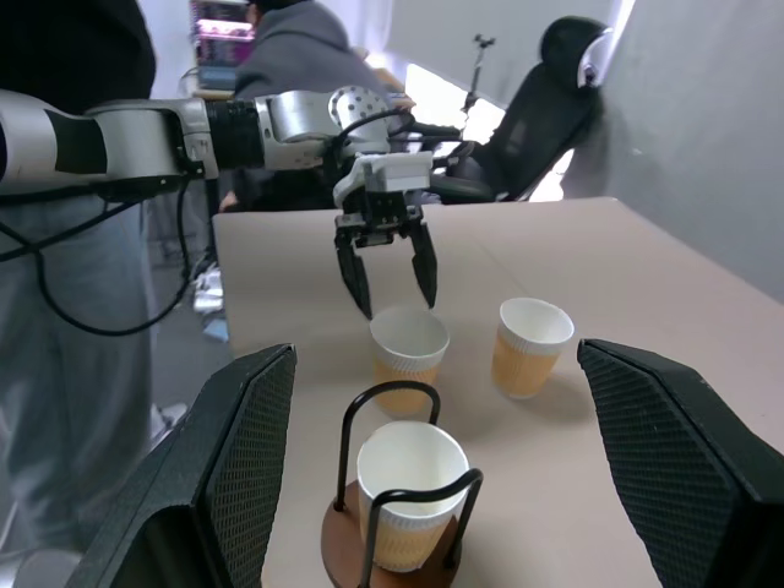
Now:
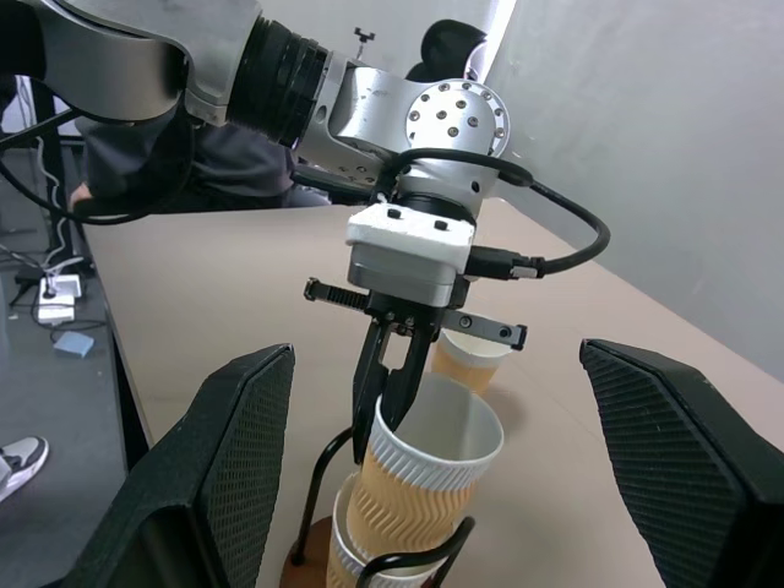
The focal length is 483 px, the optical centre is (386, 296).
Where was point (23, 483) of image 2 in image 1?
hidden
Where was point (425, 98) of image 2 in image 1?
moved
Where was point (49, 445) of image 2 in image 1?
hidden
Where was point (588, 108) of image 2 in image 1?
[720, 95]
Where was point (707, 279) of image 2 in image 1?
out of view
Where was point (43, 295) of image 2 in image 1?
[200, 288]
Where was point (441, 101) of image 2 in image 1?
moved
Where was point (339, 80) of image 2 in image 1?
moved
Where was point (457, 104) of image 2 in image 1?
moved
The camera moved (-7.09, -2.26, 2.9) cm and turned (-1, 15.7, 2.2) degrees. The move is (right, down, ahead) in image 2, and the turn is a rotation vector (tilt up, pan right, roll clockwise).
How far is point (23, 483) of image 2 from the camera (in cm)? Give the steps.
Match in image 1: hidden, so can't triangulate
Estimated depth: about 101.0 cm
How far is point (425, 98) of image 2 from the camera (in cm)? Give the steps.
Match in image 1: it moved, so can't triangulate
Estimated depth: about 25.3 cm
